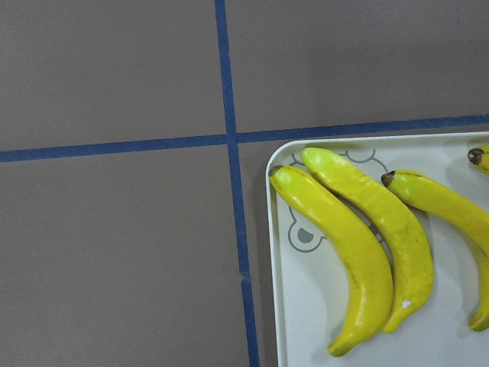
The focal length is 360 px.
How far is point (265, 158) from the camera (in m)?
0.35
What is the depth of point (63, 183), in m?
0.33
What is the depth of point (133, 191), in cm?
33.9
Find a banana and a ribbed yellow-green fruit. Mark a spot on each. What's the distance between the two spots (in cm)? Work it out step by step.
Banana: pixel (361, 252), depth ≈ 32.4 cm
Ribbed yellow-green fruit: pixel (418, 190), depth ≈ 33.3 cm
Gap in the image plane ≈ 8.0 cm
Depth gap = 33.3 - 32.4 = 0.9 cm
Distance = √(gap in the image plane² + depth gap²) = √(8.0² + 0.9²) = 8.1 cm
